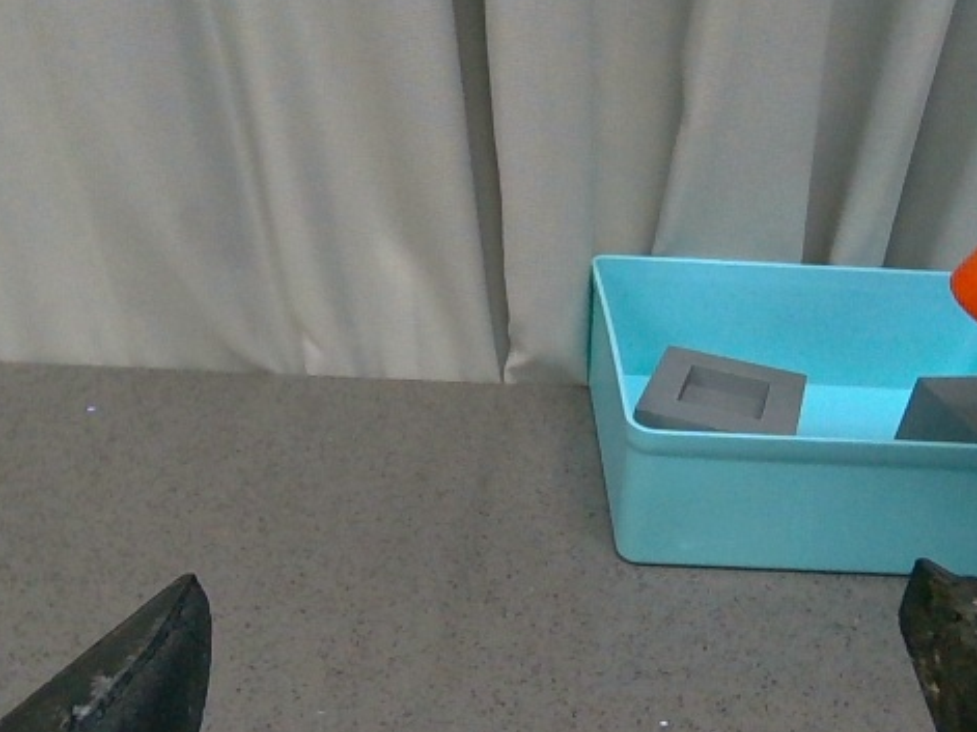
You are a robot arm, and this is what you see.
- How much more must the gripper move forward for its fingers to be level with the box at pixel (834, 494)?
- approx. 11.5 inches
- The square-recess cube at pixel (702, 390), left or right of the fingertips, and how much?
- 5.5 inches to the right
- How far sideways must you move the gripper to be aligned with the box at pixel (834, 494)?
- 7.4 inches to the right
- Find the distance between the square-recess cube at pixel (702, 390) and the camera.
- approx. 20.6 inches
